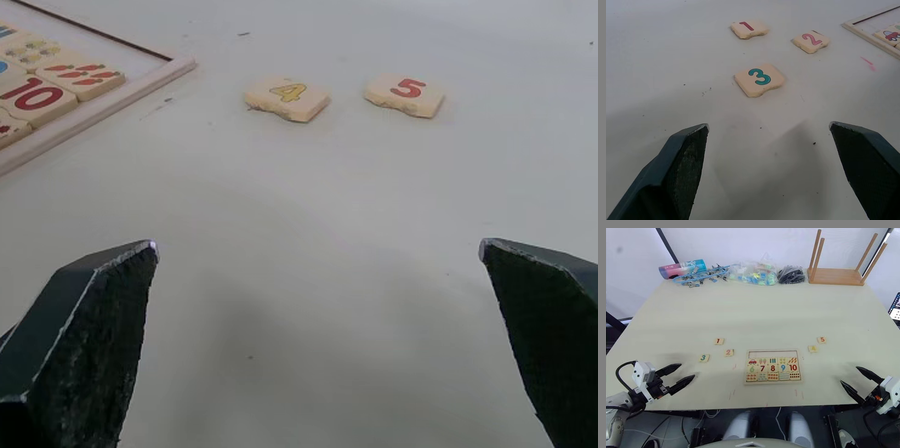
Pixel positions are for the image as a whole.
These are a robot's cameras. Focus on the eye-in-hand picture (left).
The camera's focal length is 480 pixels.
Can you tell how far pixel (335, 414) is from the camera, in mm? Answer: 119 millimetres
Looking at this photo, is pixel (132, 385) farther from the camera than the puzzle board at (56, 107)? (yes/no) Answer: no
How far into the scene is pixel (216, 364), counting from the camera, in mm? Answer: 125 millimetres
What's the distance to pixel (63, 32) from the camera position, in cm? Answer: 26.7 centimetres
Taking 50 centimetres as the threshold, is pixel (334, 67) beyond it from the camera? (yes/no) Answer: no
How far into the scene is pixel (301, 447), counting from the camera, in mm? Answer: 112 millimetres
